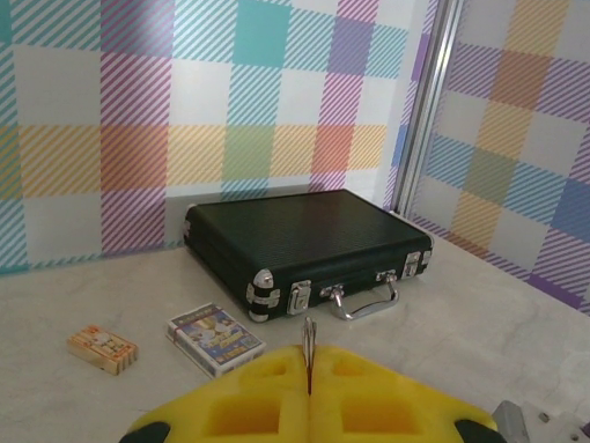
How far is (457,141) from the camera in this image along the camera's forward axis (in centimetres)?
86.3

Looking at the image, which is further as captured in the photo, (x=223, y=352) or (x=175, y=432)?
(x=223, y=352)

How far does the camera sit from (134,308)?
508 millimetres

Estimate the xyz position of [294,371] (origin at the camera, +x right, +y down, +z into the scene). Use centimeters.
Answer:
(0.0, 2.6, 8.0)

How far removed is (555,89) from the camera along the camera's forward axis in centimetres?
70.9

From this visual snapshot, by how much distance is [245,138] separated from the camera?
69.1 cm

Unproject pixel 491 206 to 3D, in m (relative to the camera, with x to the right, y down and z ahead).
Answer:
(0.362, -0.028, 0.827)

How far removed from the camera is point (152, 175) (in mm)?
623

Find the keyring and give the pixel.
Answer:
(309, 331)

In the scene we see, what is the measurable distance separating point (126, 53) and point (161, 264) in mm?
265

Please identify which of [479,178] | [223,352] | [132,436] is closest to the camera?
[132,436]

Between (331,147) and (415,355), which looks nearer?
(415,355)

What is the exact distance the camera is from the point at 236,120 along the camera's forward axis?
2.194 feet

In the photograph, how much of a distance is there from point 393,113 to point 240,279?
1.681 feet

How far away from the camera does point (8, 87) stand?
48.6cm

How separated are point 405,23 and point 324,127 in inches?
9.58

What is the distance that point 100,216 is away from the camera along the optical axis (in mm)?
604

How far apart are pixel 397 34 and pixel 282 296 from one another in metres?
0.54
